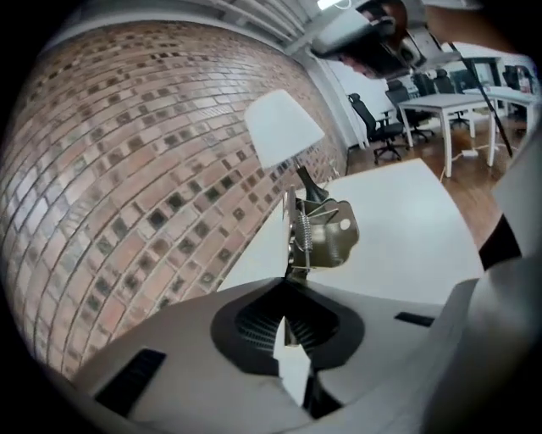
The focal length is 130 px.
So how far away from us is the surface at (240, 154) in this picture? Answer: That's 19.9 inches.
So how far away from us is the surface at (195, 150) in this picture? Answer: That's 14.6 inches.
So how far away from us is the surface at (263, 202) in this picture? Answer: That's 22.2 inches.
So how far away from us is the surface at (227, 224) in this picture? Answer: That's 17.1 inches.
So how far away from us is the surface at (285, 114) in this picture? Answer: That's 10.2 inches.
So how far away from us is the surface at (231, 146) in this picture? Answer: That's 18.8 inches.
